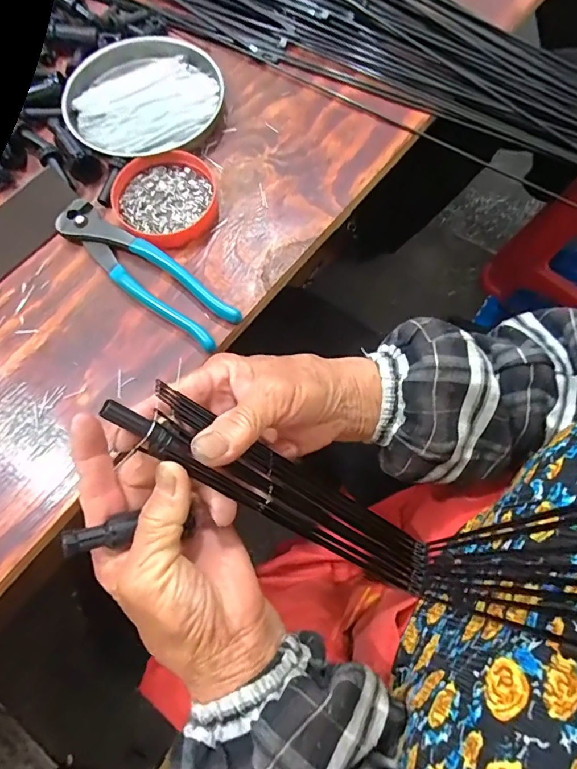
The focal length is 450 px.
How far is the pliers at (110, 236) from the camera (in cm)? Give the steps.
Opposite edges: (73, 200), (235, 324)
True size across the line of sight ~ 15.3 cm
Size in pixels = sqrt((235 - 73)**2 + (324 - 200)**2) = 204 px
Distance = focal length * true size / size in pixels = 450 * 15.3 / 204 = 33.8 cm
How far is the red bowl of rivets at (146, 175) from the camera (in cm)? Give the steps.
Opposite edges: (110, 201), (218, 201)
True size across the line of sight ~ 8.6 cm
Size in pixels = 218 - 110 = 108 px
Distance = focal length * true size / size in pixels = 450 * 8.6 / 108 = 35.8 cm
